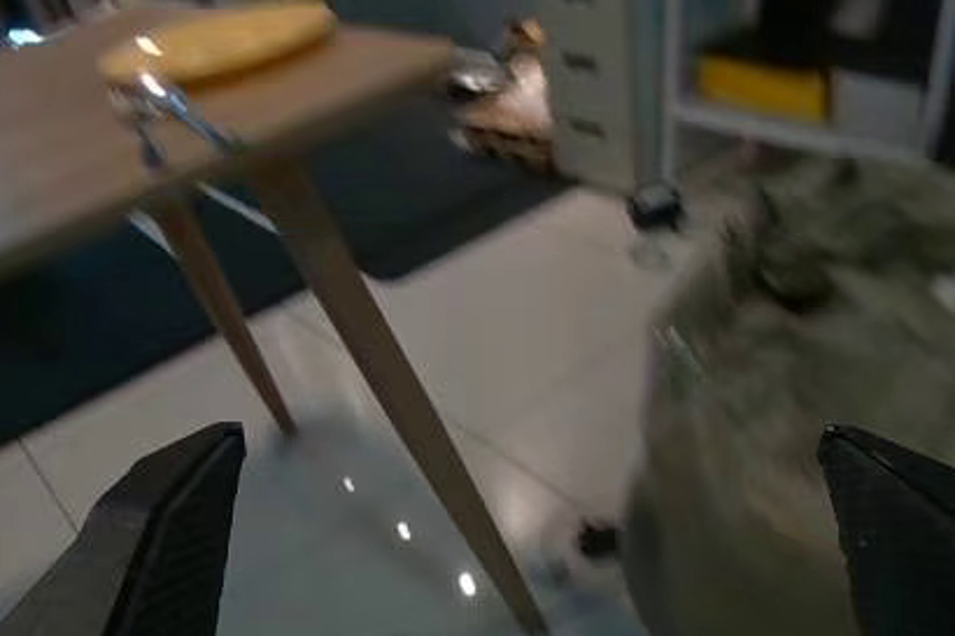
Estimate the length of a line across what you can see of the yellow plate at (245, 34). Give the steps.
Physical size ≈ 20.6 cm
Edge pixels: (108, 80), (327, 7)
Apparent size = sqrt((327 - 108)^2 + (80 - 7)^2) = 231 px
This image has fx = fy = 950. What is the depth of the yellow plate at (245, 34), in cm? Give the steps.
Depth = focal length * physical size / apparent size = 950 * 20.6 / 231 = 84.7 cm
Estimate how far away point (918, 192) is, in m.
0.803
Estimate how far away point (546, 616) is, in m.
1.147
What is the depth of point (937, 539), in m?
0.086
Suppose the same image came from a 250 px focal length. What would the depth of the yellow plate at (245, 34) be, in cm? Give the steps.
Depth = focal length * physical size / apparent size = 250 * 20.6 / 231 = 22.3 cm
